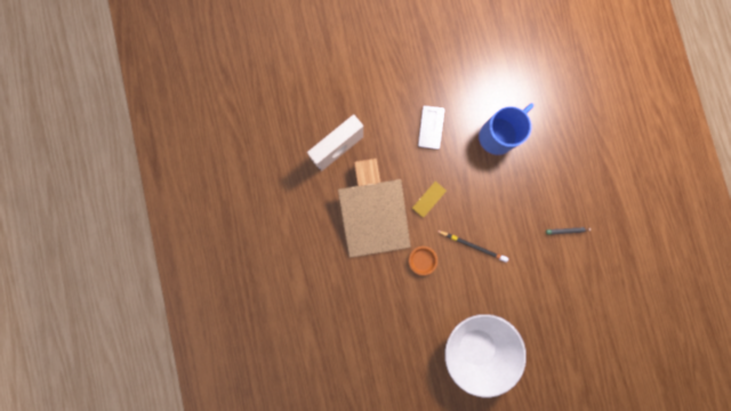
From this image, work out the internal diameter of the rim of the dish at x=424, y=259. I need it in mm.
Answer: 49
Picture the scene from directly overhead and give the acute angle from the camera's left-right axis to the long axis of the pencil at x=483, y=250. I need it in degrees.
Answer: 23
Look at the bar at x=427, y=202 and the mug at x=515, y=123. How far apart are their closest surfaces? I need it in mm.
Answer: 117
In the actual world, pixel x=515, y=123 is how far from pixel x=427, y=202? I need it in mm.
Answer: 236
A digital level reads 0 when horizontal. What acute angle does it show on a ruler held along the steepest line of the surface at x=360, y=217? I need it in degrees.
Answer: 16
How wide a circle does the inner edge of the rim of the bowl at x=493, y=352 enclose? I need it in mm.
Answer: 141
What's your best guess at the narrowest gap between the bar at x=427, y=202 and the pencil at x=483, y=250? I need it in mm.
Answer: 39
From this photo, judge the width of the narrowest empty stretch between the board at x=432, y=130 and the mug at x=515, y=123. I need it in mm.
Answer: 78
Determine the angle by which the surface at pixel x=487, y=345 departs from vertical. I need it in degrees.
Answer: 89
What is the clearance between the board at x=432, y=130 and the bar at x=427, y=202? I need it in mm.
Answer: 66
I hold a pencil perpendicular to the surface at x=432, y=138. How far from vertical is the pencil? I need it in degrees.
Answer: 0
